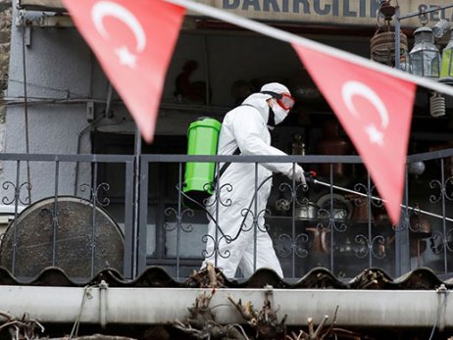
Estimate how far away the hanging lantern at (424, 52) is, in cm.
2128.1
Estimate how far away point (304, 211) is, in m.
23.281
